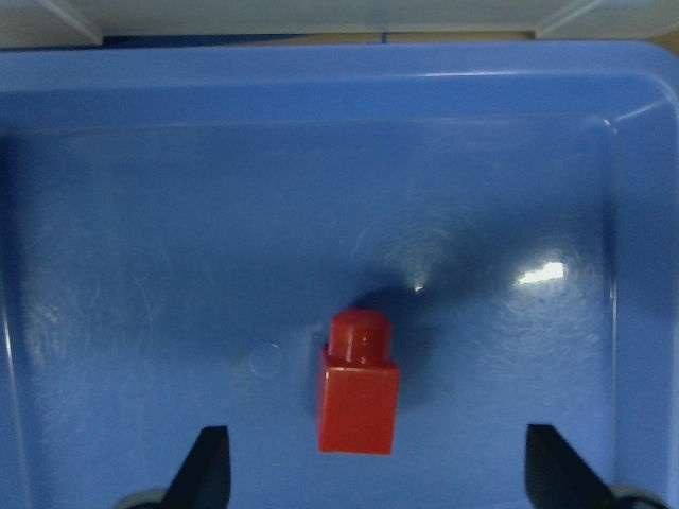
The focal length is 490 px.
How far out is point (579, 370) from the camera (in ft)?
0.818

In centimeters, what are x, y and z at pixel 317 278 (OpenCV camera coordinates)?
(-1.2, 1.1, 23.1)

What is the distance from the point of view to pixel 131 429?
22.8cm

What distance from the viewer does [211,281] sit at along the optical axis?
8.88 inches

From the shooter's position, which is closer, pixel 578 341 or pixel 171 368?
pixel 171 368

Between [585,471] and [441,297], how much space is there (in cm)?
12.5

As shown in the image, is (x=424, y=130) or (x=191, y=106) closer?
(x=191, y=106)

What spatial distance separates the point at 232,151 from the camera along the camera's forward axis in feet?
0.724

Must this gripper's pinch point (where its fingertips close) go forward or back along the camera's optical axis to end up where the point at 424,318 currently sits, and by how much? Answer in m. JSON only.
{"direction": "forward", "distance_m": 0.078}

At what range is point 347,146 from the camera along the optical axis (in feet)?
0.741

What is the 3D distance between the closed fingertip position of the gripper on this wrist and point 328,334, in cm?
7.9

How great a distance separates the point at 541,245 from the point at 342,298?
10.1cm

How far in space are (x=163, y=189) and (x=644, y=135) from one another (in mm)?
222

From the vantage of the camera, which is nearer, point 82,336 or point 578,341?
point 82,336

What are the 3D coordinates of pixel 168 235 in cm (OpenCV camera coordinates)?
(-7.9, -0.8, 22.1)

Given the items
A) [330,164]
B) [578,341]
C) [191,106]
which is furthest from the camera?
[578,341]

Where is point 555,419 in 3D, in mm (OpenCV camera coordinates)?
(108, 85, 250)

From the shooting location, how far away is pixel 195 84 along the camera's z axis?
182 millimetres

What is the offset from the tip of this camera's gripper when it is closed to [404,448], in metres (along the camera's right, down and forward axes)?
(0.018, 0.038, 0.084)

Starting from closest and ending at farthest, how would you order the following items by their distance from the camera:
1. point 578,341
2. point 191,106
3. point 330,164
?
point 191,106 < point 330,164 < point 578,341

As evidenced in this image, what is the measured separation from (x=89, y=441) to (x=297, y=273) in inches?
4.88

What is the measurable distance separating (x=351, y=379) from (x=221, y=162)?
0.111m

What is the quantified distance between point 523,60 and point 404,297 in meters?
0.114

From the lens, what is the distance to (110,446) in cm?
22.8

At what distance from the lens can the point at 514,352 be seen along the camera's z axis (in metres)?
0.245

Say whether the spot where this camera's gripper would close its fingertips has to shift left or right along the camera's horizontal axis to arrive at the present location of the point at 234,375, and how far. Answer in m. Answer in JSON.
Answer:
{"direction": "left", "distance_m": 0.063}

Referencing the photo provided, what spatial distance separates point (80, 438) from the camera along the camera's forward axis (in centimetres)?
22.6
